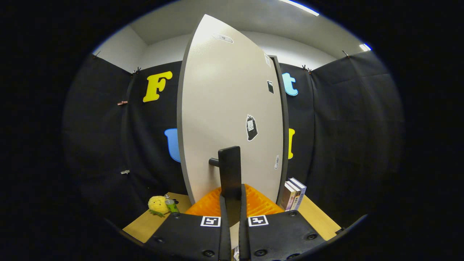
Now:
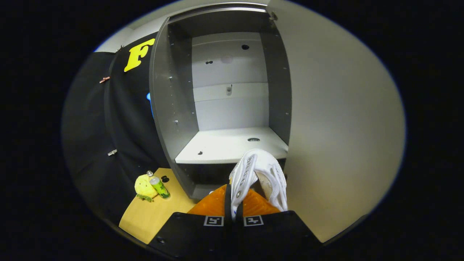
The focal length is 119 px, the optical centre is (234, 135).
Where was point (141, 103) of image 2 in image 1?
[158, 137]
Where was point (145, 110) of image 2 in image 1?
[162, 143]
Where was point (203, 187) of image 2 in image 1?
hidden
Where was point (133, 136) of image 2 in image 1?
[148, 162]
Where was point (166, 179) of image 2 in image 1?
[176, 201]
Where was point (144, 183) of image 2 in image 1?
[157, 202]
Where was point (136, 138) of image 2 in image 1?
[150, 164]
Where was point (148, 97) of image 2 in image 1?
[165, 131]
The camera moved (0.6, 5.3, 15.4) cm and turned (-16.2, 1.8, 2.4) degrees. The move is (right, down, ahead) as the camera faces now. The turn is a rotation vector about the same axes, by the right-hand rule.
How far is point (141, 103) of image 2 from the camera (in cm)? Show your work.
Same point in image 1: (158, 137)
Lens distortion: too large to triangulate
Depth ~ 58.2 cm
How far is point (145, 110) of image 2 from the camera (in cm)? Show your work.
Same point in image 1: (162, 143)
Lens distortion: too large to triangulate
Depth ~ 60.2 cm
